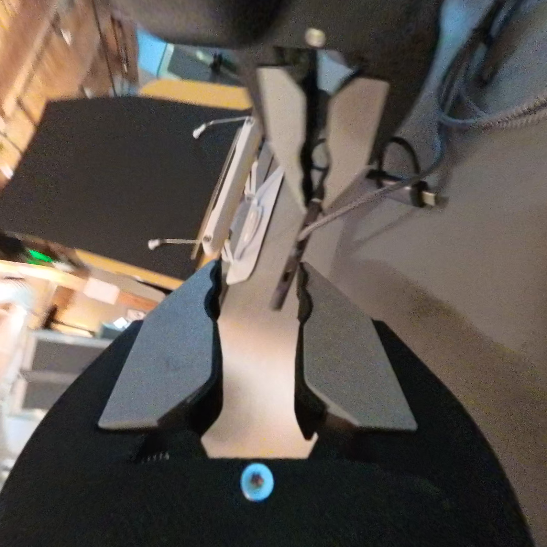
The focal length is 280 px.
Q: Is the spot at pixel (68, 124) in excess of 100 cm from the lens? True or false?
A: false
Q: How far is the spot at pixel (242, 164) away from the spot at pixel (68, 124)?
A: ~37.3 cm
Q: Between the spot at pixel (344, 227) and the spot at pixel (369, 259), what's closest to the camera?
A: the spot at pixel (369, 259)
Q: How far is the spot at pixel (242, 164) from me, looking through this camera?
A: ~40.6 cm
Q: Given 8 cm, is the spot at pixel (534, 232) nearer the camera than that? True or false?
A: false
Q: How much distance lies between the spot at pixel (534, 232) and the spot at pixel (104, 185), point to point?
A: ~51.8 cm
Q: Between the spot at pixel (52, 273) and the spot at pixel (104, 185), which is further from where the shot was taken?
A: the spot at pixel (52, 273)
